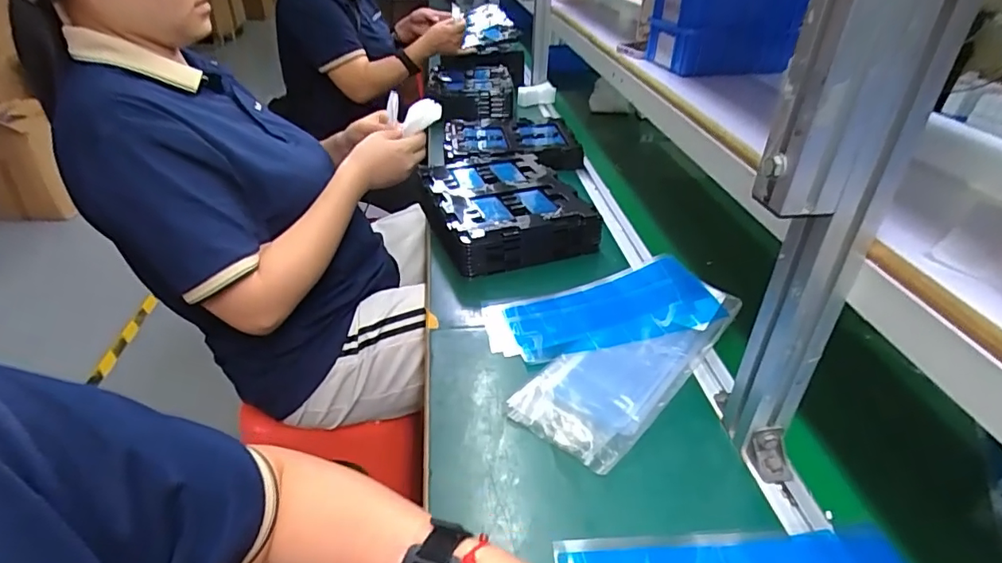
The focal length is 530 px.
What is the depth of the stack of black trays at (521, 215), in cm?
83.6
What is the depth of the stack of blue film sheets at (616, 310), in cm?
65.9
